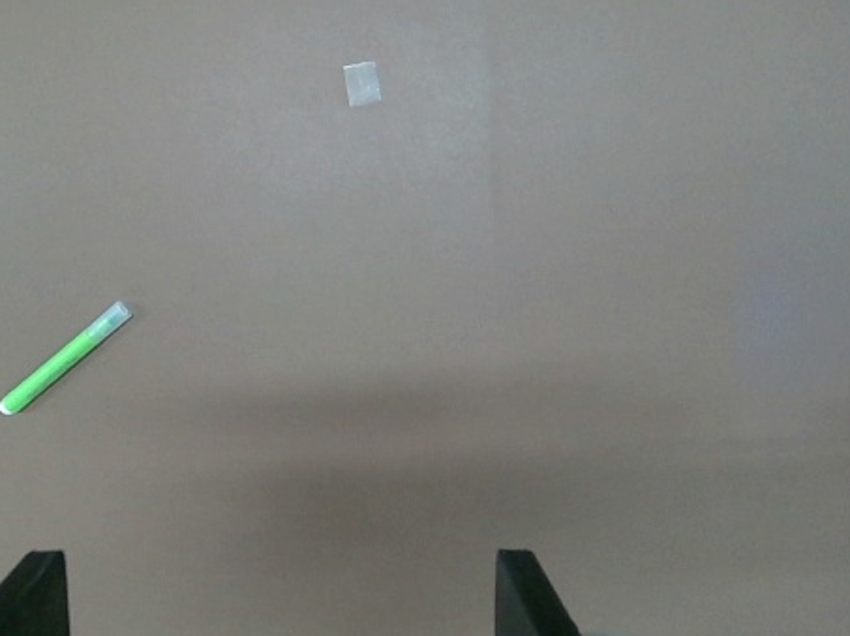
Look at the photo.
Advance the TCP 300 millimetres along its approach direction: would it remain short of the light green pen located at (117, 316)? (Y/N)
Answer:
Y
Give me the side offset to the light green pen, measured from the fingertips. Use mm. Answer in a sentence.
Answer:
It's 155 millimetres left.
